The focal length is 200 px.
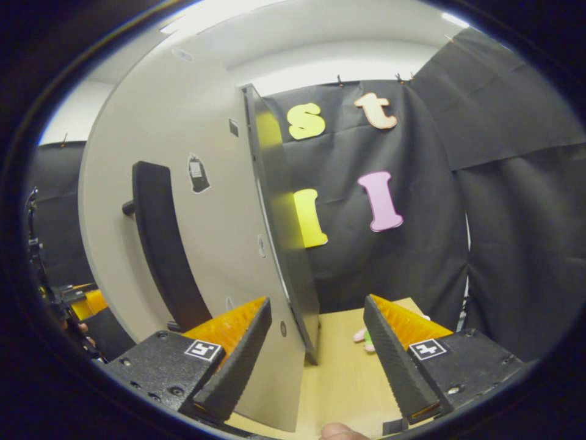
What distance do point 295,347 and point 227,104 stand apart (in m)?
0.638

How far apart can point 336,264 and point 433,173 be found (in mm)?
713

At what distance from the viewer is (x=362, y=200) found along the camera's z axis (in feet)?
2.869

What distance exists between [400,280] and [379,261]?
0.557ft

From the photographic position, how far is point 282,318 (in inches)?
14.76

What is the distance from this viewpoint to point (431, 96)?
2.094 ft

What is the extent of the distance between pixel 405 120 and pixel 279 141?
2.392 ft

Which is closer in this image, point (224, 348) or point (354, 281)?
point (224, 348)

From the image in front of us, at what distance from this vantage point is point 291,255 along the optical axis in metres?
0.481

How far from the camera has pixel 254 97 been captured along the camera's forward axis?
0.430 meters

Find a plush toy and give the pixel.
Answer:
(362, 337)

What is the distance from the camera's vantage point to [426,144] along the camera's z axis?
764 millimetres

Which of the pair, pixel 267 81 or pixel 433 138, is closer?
pixel 433 138

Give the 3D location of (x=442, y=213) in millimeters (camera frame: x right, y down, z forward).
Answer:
(727, -41, 756)

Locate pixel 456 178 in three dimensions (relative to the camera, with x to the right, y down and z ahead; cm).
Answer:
(81.0, -25.0, 70.7)

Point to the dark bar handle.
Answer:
(163,250)

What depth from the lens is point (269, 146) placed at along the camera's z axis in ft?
1.598

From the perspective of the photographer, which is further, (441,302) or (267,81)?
(267,81)

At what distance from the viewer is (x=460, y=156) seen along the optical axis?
0.624 m
